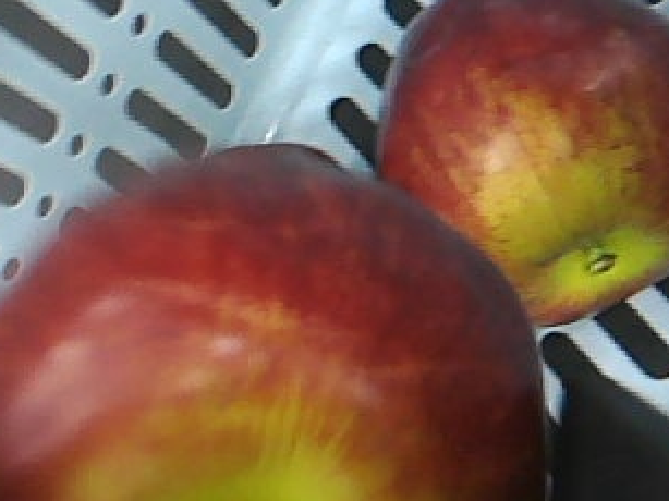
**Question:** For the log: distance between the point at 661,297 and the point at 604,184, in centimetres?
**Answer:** Roughly 6.7cm in a straight line.

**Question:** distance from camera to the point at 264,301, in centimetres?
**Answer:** Somewhere near 10.5cm.

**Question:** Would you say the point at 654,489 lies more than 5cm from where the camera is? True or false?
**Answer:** true

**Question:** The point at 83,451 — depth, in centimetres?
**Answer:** 10.1cm.

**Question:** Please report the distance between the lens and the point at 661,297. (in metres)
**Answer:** It's roughly 0.292m from the lens.

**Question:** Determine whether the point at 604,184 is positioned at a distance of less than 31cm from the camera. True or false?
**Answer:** true

